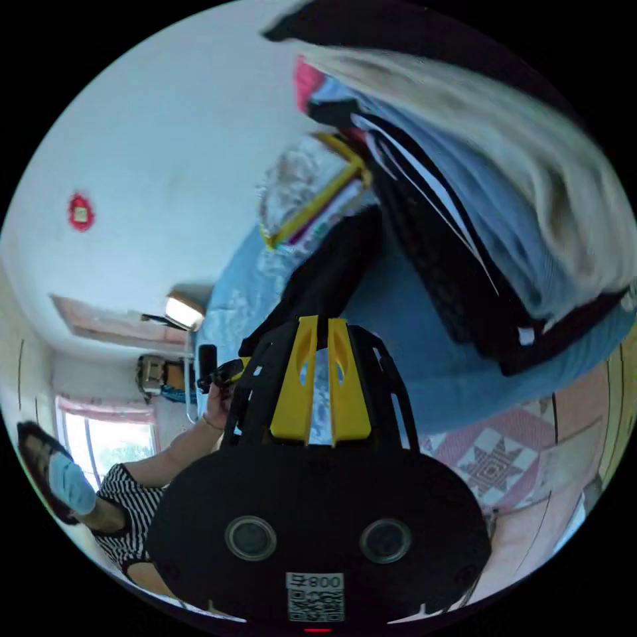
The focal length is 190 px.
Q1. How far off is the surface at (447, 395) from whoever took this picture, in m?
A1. 0.236 metres

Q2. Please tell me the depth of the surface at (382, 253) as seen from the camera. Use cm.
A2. 35.9 centimetres

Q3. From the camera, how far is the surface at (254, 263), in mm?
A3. 936 millimetres

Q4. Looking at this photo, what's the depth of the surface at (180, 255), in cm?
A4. 105.8 centimetres

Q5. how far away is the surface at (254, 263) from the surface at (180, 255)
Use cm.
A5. 67.7 centimetres

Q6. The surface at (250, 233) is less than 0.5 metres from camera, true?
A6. no

